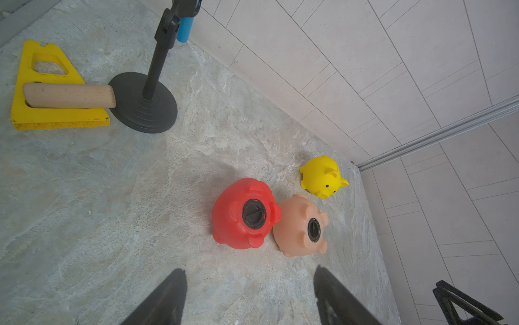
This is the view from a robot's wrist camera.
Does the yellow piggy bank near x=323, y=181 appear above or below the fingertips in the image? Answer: above
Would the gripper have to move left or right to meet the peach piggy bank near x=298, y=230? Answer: right
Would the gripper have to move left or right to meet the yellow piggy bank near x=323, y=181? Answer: right
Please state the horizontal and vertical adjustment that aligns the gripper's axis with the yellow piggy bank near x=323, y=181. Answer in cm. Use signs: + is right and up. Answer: [19.5, -15.7]
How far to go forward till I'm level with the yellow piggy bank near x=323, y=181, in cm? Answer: 36.3
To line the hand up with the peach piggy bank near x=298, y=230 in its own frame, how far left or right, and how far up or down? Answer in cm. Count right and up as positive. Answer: [8.8, -16.0]
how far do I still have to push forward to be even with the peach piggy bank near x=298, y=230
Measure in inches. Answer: 7.6
